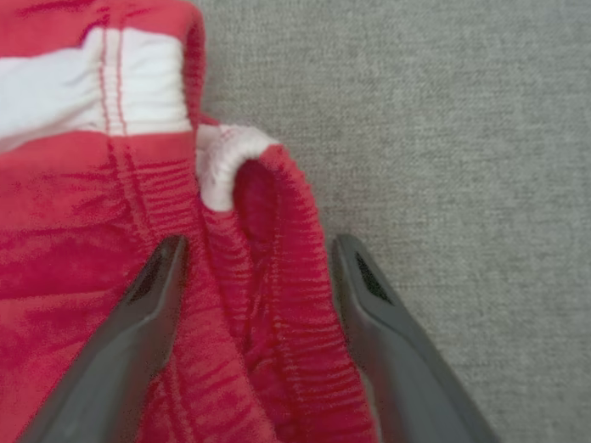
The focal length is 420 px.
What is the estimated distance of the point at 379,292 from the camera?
9.0 centimetres

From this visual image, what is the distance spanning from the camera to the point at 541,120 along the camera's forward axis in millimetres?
107

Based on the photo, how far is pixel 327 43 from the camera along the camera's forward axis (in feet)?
0.379

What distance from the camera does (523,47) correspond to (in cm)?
11.1

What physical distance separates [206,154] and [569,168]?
88 mm

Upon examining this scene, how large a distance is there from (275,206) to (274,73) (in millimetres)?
39

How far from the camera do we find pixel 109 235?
102 mm

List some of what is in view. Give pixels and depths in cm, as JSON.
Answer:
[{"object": "elastic waistband", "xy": [273, 323], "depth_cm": 10.0}]

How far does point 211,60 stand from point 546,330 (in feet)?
0.360

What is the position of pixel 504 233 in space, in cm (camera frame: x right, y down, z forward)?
(5.0, 0.3, 10.2)

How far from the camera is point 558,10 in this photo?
11.3cm

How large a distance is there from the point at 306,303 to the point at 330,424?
0.094 feet

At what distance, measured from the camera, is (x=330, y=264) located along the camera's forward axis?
0.104 m

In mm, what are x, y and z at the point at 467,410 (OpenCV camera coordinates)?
(27, 29, 65)

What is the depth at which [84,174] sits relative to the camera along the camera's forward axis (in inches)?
3.91
